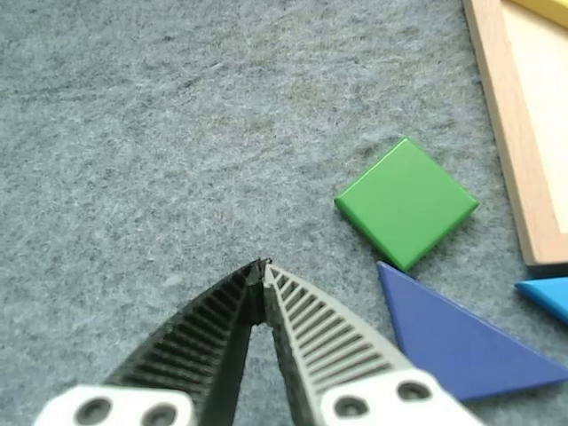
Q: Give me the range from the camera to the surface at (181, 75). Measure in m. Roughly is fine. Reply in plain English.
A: The camera is separated from the surface at (181, 75) by 0.18 m.
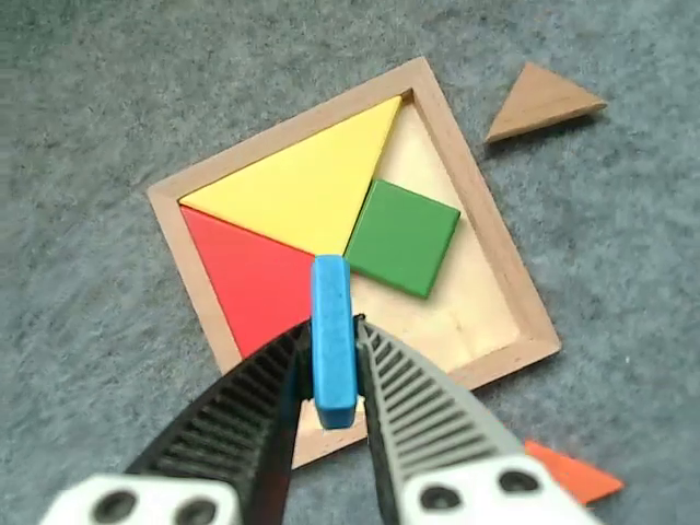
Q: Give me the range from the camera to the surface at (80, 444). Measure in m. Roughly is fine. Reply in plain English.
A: The camera is separated from the surface at (80, 444) by 0.20 m.
